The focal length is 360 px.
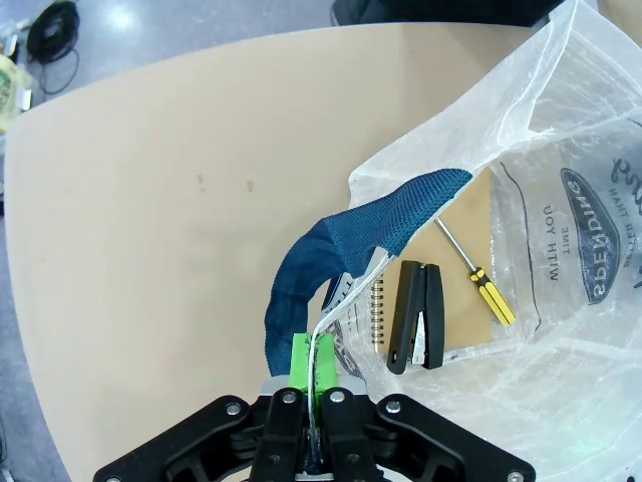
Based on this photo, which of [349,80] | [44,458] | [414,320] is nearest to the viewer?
[414,320]

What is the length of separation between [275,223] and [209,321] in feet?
0.436

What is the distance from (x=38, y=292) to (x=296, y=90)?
1.396 ft

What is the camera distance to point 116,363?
1.254 ft

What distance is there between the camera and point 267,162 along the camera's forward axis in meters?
0.398

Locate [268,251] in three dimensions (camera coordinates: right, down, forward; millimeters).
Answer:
(-57, 6, 394)

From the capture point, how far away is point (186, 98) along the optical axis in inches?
15.60

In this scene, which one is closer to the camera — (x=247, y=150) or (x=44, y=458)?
(x=247, y=150)

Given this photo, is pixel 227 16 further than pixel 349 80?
Yes

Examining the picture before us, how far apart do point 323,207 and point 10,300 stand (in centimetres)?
173.5

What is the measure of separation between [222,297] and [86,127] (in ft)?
0.951

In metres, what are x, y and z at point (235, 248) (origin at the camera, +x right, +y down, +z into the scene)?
(-0.094, 0.003, 0.393)

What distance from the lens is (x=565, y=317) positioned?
31.3 cm

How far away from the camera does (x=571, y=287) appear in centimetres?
30.7

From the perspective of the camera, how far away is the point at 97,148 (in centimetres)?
39.0

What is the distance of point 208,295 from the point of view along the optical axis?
390mm

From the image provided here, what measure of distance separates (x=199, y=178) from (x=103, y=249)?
0.148 m

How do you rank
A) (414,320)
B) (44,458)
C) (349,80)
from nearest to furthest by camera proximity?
1. (414,320)
2. (349,80)
3. (44,458)

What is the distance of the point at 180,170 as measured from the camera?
15.49 inches

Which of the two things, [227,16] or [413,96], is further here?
[227,16]

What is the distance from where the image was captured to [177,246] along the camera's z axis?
0.390 m

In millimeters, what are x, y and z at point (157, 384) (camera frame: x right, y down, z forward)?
(-194, 165, 384)

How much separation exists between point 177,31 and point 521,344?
1.641 meters
